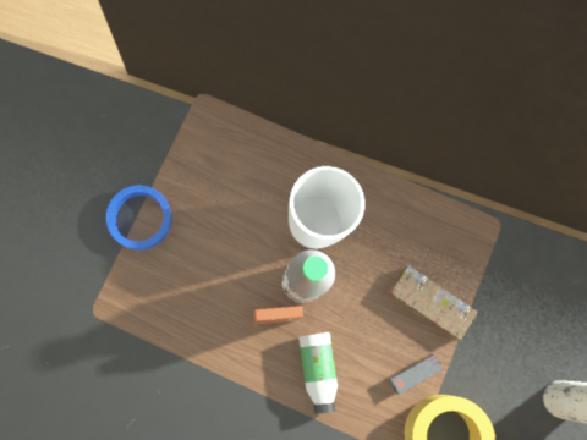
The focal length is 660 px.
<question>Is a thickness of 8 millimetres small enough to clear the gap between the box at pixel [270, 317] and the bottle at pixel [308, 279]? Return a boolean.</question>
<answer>true</answer>
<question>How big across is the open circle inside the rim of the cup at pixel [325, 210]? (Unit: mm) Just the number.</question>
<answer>90</answer>
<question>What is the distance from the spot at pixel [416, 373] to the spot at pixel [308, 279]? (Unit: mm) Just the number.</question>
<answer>251</answer>
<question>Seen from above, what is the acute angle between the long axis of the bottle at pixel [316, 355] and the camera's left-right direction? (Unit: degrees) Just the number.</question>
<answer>82</answer>
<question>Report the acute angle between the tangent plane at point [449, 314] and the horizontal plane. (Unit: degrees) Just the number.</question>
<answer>0</answer>
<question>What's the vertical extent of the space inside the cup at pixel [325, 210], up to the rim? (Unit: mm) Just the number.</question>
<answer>132</answer>
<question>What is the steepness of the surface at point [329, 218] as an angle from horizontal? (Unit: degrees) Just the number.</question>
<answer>0</answer>
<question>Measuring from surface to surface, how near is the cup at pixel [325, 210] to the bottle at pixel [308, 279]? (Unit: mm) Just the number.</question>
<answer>15</answer>
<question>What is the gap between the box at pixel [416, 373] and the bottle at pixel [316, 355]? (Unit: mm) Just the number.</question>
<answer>77</answer>
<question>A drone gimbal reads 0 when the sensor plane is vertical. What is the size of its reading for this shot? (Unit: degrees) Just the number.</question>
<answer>78</answer>
